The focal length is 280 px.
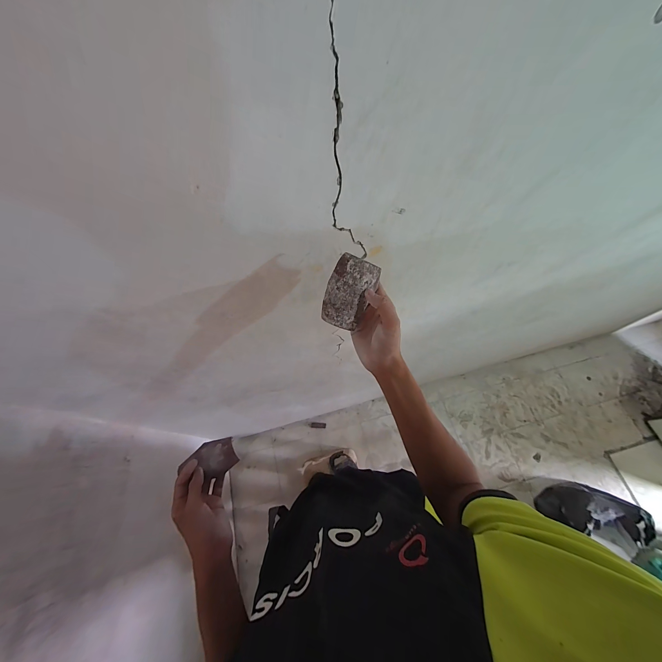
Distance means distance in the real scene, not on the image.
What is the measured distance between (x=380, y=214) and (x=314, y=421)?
1655 millimetres

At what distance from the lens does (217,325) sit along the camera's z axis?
0.54m

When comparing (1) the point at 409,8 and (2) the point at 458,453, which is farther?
(2) the point at 458,453

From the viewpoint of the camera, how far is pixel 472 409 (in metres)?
1.83

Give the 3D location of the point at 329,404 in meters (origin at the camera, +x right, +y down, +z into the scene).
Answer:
(-0.009, 0.500, 1.893)

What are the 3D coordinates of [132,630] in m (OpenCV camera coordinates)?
(-0.539, 0.813, 0.760)

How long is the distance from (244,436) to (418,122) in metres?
1.81

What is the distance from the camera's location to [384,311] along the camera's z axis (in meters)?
0.38

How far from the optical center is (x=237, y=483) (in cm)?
171.1

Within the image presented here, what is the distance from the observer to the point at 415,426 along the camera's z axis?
0.41 m

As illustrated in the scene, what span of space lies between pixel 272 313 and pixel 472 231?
403mm

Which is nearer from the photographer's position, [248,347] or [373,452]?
[248,347]

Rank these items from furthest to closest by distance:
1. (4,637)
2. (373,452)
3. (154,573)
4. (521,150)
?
1. (373,452)
2. (154,573)
3. (4,637)
4. (521,150)

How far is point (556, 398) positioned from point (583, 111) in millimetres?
2069

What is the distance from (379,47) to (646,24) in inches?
10.91

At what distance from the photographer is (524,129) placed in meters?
0.34

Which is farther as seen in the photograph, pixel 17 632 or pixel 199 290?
pixel 17 632

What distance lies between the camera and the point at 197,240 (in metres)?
0.35

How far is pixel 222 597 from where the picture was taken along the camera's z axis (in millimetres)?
390

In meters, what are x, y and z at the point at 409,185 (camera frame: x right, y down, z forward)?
(0.104, -0.191, 0.368)

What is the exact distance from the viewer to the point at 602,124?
36.4 cm

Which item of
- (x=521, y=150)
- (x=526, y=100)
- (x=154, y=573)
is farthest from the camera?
(x=154, y=573)

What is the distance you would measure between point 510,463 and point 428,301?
5.320ft
